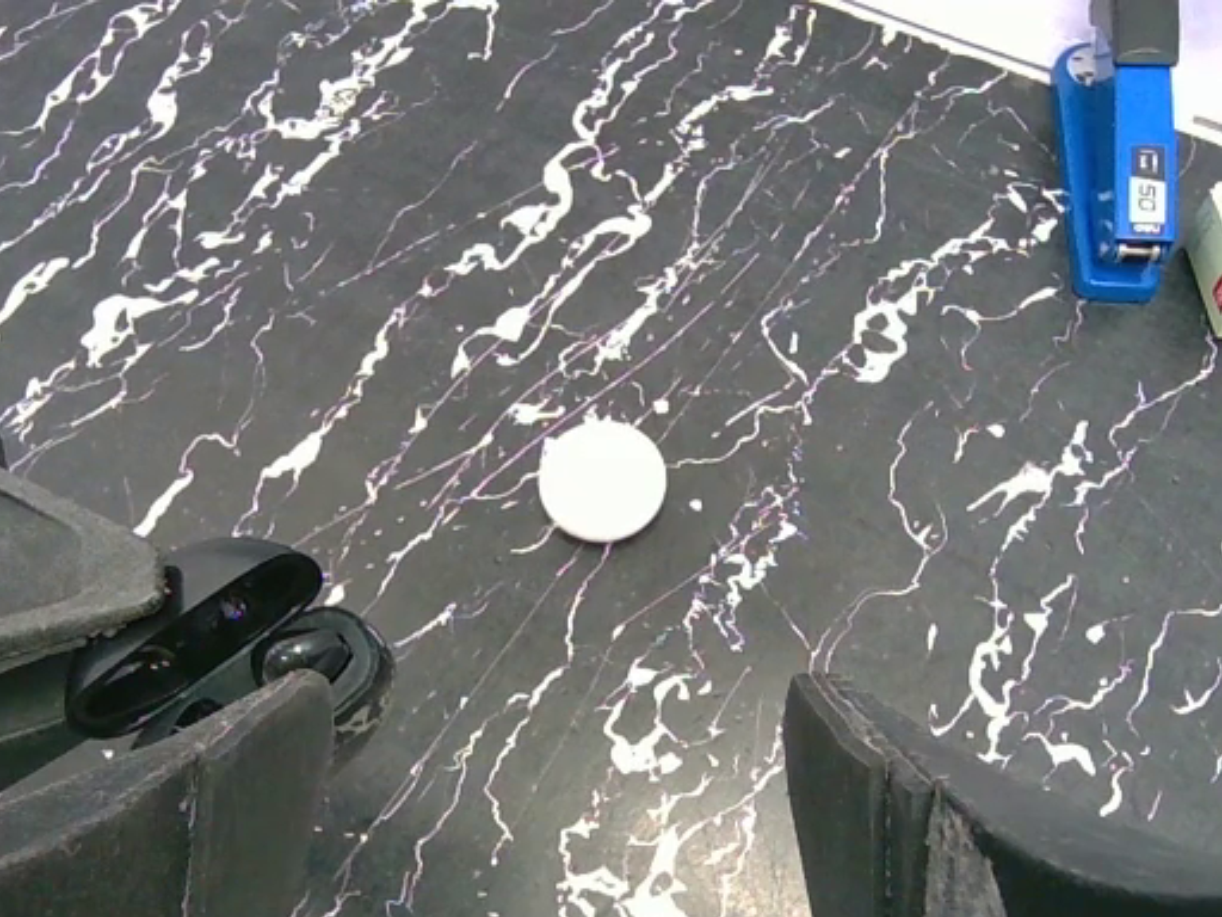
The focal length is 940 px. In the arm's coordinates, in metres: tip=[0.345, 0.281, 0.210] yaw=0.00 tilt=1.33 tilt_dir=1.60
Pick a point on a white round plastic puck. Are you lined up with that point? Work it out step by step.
White round plastic puck: at (602, 478)
Where the gripper would land if it went straight down: (631, 873)
Error right in the image ≈ -0.007 m
Error up in the image ≈ 0.144 m
Image right, in the arm's axes = (cos(yaw), sin(yaw)) = (cos(0.00), sin(0.00)) = (1.000, 0.000)
Image up, in the arm's axes = (-sin(yaw), cos(yaw)) = (0.000, 1.000)
Move = error right × image right + error up × image up = -0.007 × (1.000, 0.000) + 0.144 × (0.000, 1.000) = (-0.007, 0.144) m
Goal = tip + move = (0.345, 0.281) + (-0.007, 0.144) = (0.338, 0.425) m
Distance to move = √((-0.007)² + 0.144²) = 0.144 m
Lined up (within 0.02 m)? 0.144 ≥ 0.02, so no
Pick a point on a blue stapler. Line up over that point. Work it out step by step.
Blue stapler: at (1113, 84)
Where the gripper would land if it went straight down: (631, 873)
Error right in the image ≈ 0.213 m
Error up in the image ≈ 0.304 m
Image right, in the arm's axes = (cos(yaw), sin(yaw)) = (cos(0.00), sin(0.00)) = (1.000, 0.000)
Image up, in the arm's axes = (-sin(yaw), cos(yaw)) = (0.000, 1.000)
Move = error right × image right + error up × image up = 0.213 × (1.000, 0.000) + 0.304 × (0.000, 1.000) = (0.213, 0.304) m
Goal = tip + move = (0.345, 0.281) + (0.213, 0.304) = (0.558, 0.585) m
Distance to move = √(0.213² + 0.304²) = 0.371 m
Lined up before moving (within 0.02 m)? 0.371 ≥ 0.02, so no
